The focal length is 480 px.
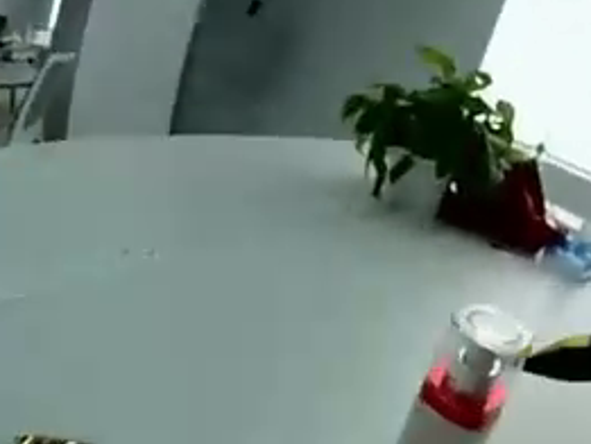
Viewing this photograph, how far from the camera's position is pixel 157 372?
377 mm

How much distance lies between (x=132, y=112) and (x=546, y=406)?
2.83m

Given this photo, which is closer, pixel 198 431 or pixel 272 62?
pixel 198 431

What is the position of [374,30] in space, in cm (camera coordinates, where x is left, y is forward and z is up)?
(-40.1, 270.5, 115.6)

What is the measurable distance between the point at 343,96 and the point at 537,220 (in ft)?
6.93

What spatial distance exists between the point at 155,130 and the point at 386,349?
109.75 inches

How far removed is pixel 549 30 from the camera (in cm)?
210.7

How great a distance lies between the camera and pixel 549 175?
217.2cm

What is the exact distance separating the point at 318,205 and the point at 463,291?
1.099 ft

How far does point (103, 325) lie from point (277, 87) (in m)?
2.94

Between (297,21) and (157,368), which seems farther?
(297,21)

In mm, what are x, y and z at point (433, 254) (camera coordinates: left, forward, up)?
(-229, 777, -53)

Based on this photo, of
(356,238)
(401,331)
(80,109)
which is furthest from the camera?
(80,109)

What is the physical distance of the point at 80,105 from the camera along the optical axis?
2.52 meters

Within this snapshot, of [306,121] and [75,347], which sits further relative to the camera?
[306,121]

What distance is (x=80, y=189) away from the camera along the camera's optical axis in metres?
0.74

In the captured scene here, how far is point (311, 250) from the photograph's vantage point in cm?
67.9

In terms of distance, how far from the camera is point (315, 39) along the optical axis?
116.71 inches

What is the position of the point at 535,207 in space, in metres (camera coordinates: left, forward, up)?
(-0.519, 0.963, 0.047)

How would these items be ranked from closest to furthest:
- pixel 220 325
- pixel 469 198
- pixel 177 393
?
pixel 177 393 < pixel 220 325 < pixel 469 198

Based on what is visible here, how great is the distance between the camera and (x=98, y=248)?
0.56 m

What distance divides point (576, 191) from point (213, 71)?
2645 mm

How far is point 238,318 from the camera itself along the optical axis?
47.9cm
